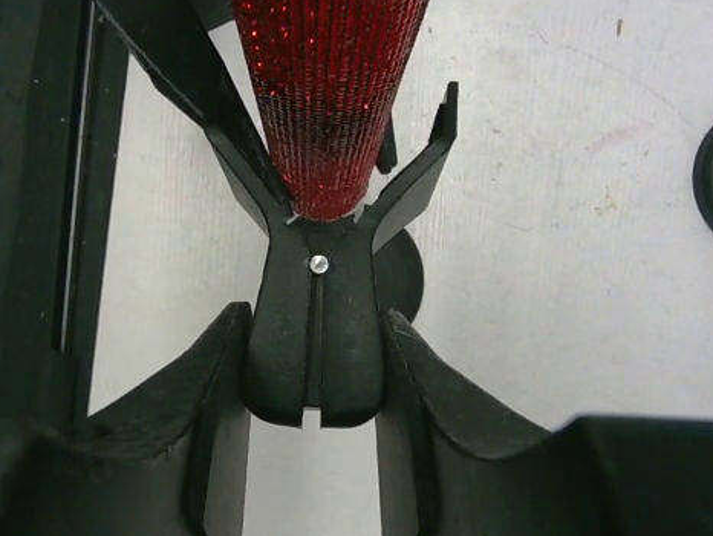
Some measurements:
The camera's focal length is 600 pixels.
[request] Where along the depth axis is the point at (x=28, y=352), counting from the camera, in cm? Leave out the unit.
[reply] 42.8
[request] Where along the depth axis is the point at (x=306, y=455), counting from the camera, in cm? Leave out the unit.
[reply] 42.9
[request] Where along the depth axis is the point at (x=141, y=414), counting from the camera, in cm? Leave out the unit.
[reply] 7.9
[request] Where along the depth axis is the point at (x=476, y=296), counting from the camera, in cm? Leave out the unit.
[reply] 42.7
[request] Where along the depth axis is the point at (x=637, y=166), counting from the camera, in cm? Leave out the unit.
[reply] 42.5
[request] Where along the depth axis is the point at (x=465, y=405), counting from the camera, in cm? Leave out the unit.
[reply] 8.8
